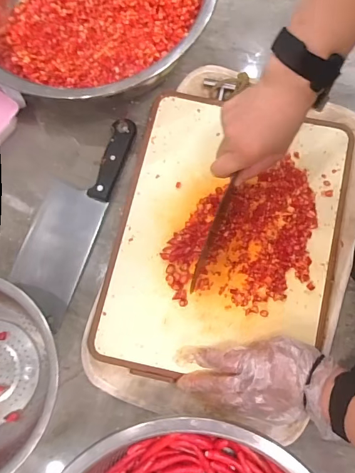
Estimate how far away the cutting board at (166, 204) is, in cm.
47.0
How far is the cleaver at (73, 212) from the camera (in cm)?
48.9
